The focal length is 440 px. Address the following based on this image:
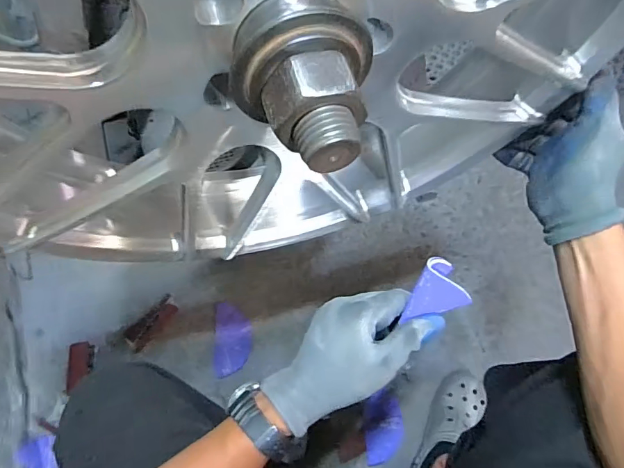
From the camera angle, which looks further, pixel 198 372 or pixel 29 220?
pixel 198 372

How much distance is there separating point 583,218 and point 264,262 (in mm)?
637

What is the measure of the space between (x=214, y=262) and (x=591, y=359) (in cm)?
68.7

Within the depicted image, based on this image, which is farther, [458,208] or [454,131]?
[458,208]

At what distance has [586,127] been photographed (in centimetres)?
37.5

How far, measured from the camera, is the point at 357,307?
1.256 feet

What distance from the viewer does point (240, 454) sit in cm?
35.3

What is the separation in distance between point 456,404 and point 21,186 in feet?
2.43

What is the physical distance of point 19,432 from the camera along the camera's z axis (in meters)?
0.74

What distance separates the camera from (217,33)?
0.867 feet

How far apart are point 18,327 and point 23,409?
0.17 m

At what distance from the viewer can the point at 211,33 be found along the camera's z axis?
10.33 inches

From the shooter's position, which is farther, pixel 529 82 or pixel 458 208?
pixel 458 208

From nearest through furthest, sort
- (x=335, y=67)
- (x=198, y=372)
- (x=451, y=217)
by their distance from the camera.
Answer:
1. (x=335, y=67)
2. (x=198, y=372)
3. (x=451, y=217)

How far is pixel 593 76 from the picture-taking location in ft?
1.25

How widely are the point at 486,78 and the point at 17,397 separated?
871mm

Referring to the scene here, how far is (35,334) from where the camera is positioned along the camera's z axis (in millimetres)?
853

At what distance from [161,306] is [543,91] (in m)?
0.75

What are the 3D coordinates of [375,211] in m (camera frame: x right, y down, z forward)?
(0.073, -0.026, 0.505)

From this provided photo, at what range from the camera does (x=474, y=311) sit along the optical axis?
916 millimetres

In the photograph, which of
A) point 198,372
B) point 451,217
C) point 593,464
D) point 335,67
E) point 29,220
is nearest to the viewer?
point 335,67

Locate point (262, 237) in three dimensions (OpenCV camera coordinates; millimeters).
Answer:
(-57, 4, 504)

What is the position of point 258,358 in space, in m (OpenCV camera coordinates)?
(-0.103, 0.238, 0.830)
